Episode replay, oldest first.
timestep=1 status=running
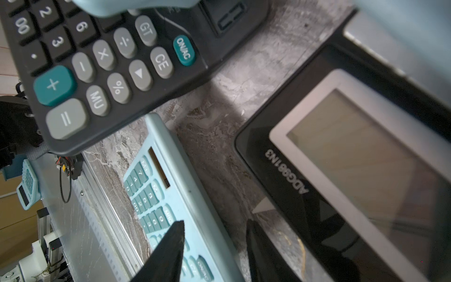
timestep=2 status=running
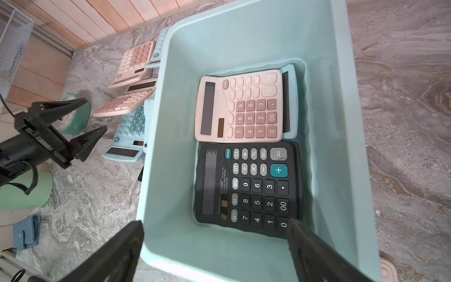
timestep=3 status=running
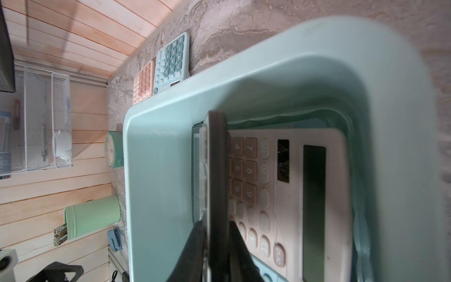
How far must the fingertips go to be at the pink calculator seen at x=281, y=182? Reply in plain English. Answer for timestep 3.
Straight-line range from the fingertips to the pink calculator seen at x=281, y=182: 7 cm.
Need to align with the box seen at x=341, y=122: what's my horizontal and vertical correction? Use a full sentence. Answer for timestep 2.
The end effector points straight at the box seen at x=341, y=122 after shifting 11 cm right and 4 cm up.
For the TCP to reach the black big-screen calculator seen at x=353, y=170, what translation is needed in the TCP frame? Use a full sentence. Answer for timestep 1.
The end effector reaches the black big-screen calculator seen at x=353, y=170 with its fingertips after moving 4 cm right, 6 cm up and 2 cm back.
